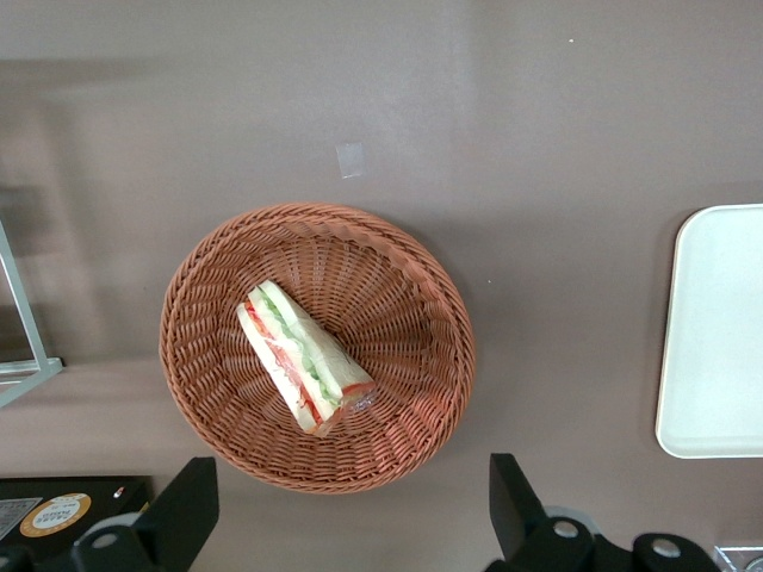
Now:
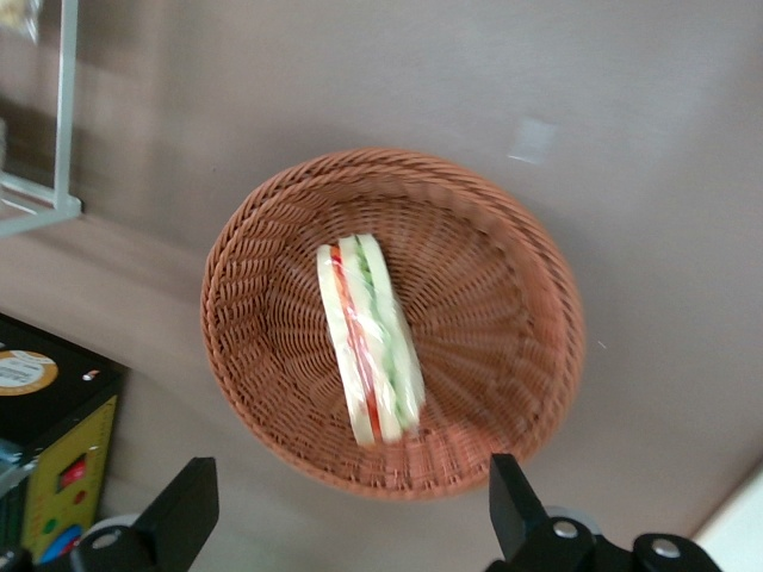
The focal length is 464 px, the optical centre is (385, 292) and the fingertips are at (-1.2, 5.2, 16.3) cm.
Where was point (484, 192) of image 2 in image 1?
[320, 211]
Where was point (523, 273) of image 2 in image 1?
[390, 255]
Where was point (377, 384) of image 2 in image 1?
[305, 383]
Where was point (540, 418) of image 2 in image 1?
[459, 358]
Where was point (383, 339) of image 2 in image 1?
[299, 349]
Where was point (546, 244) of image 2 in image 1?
[382, 226]
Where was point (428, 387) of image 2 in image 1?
[377, 379]
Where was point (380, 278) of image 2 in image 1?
[285, 307]
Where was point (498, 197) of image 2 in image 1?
[331, 209]
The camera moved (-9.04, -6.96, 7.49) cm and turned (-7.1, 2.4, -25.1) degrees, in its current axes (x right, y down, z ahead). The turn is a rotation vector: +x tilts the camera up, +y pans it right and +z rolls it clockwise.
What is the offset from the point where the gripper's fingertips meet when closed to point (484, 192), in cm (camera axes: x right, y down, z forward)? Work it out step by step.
Match in image 1: (320, 211)
Lens distortion: small
Corrected for the turn = (320, 211) rotated by (7.1, -2.4, 25.1) degrees = (353, 126)
Parallax in x = 353 − 484 = -131 px
Pixels from centre = 353 − 385 = -32 px
Depth = (focal length × move right − pixels from centre × move ahead) ÷ parallax = (464 × (-9.04) − (-32) × 7.49) ÷ (-131) = (-4194.56 − (-239.68)) ÷ (-131) = -3954.88 ÷ (-131) = 30.2 cm
Right of the camera = (x − centre x) × depth ÷ focal length = (484 − 385) × 30.2 ÷ 464 = 6.4 cm
Down from the camera = (y − centre y) × depth ÷ focal length = (192 − 292) × 30.2 ÷ 464 = -6.5 cm
From the fingertips = (right, down, depth) − fingertips = (6.4, -6.5, 30.2) − (-1.2, 5.2, 16.3) = (7.6, -11.7, 13.9) cm
Between the fingers? no
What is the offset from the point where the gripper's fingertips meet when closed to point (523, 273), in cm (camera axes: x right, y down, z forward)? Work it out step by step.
Match in image 1: (390, 255)
Lens distortion: small
Corrected for the turn = (390, 255) rotated by (7.1, -2.4, 25.1) degrees = (399, 200)
Parallax in x = 399 − 523 = -124 px
Pixels from centre = 399 − 385 = 14 px
Depth = (focal length × move right − pixels from centre × move ahead) ÷ parallax = (464 × (-9.04) − 14 × 7.49) ÷ (-124) = (-4194.56 − 104.86) ÷ (-124) = -4299.42 ÷ (-124) = 34.7 cm
Right of the camera = (x − centre x) × depth ÷ focal length = (523 − 385) × 34.7 ÷ 464 = 10.3 cm
Down from the camera = (y − centre y) × depth ÷ focal length = (273 − 292) × 34.7 ÷ 464 = -1.4 cm
From the fingertips = (right, down, depth) − fingertips = (10.3, -1.4, 34.7) − (-1.2, 5.2, 16.3) = (11.5, -6.6, 18.4) cm
Between the fingers? no
